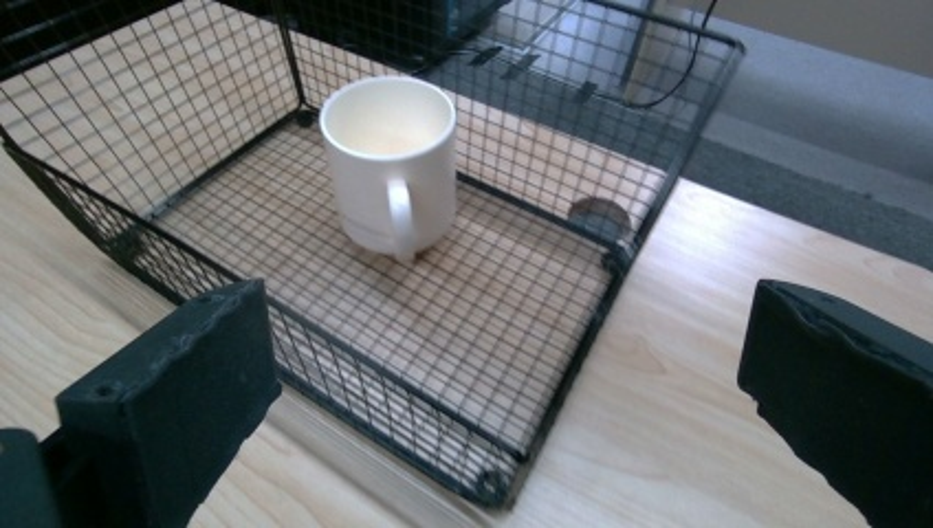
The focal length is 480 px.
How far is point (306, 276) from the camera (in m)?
0.33
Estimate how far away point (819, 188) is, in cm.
128.5
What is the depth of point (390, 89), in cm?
31.7
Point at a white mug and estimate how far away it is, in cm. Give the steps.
Location: (386, 115)
Edge pixels: (387, 78), (387, 254)
Span in the image = 254 - 78 = 176 px
Actual span ≈ 11.6 cm
Distance = focal length · actual span / span in the image = 480 · 11.6 / 176 = 31.6 cm
